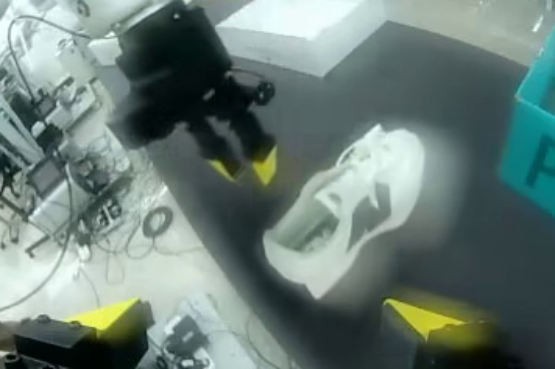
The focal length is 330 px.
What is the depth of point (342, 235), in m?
0.384
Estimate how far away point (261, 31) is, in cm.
73.8
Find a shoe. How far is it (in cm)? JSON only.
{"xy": [354, 207], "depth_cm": 39.1}
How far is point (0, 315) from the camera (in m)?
1.759
